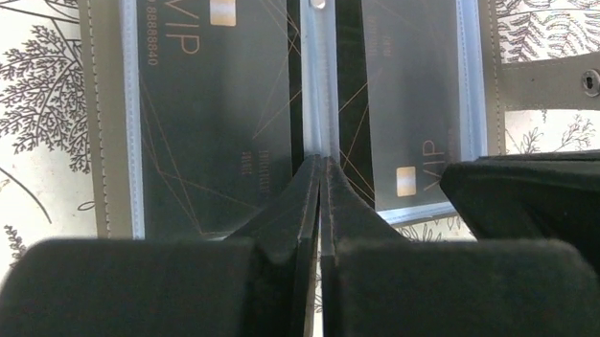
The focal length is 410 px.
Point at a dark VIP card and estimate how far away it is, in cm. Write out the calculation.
Location: (217, 29)
Endpoints: (141, 103), (300, 100)
Apparent span = sqrt((300 - 141)^2 + (103 - 100)^2) = 159 px
Actual span: about 5.1 cm
Distance = focal length * actual span / apparent span = 410 * 5.1 / 159 = 13.2 cm
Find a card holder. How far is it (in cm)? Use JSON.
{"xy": [386, 35], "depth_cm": 15.5}
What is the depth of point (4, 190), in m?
0.125
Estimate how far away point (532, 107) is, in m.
0.163
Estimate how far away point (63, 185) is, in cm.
13.0
